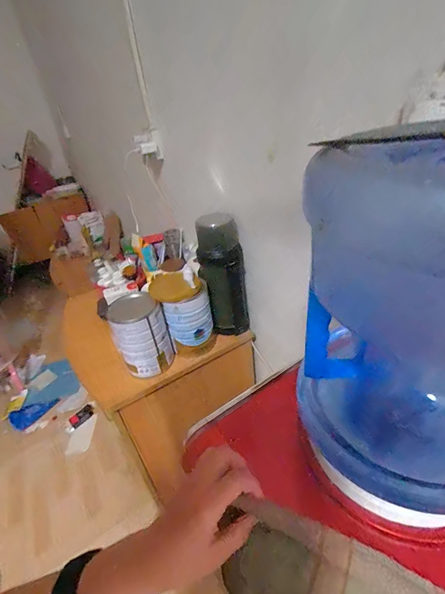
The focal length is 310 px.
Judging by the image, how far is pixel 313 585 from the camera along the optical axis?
253 mm

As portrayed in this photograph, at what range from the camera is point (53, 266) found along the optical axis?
2.404 m

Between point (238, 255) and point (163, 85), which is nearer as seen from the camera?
point (238, 255)

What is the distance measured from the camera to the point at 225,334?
0.850 meters

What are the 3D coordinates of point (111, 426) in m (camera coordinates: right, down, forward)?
(-0.599, 0.694, 1.658)

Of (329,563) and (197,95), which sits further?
(197,95)

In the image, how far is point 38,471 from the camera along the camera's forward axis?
62.74 inches

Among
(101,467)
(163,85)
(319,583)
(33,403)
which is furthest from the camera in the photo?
(33,403)

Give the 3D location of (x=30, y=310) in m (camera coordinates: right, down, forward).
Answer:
(-1.398, 0.101, 2.240)

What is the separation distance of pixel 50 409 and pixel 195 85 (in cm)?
174.9

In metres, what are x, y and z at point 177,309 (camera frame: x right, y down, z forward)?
(-0.110, 0.031, 0.755)

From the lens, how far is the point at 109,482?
158.3 cm

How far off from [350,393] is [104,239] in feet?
7.011

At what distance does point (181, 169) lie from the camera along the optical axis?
1.322m

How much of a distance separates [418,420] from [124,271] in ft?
3.381

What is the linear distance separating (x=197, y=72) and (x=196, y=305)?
2.216 ft

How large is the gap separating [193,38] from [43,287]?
78.31 inches

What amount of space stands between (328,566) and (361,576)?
2.5cm

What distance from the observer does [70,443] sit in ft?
5.422

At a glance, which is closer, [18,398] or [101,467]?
[101,467]

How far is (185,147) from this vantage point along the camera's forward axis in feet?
3.910

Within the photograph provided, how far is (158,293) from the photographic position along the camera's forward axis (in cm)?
80.3

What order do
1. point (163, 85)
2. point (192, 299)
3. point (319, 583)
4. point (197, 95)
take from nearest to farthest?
point (319, 583) → point (192, 299) → point (163, 85) → point (197, 95)
